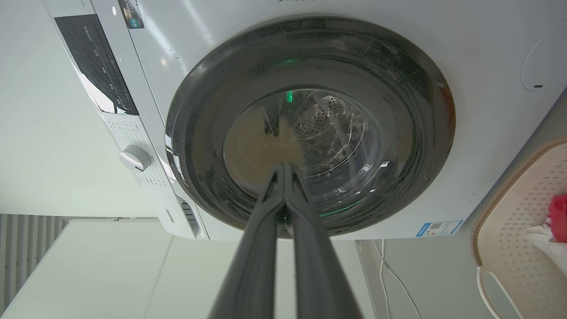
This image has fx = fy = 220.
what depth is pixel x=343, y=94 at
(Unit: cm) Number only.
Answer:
32.8
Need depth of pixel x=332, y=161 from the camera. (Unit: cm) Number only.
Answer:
48.8
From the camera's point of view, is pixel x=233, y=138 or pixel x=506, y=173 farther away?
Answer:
pixel x=506, y=173
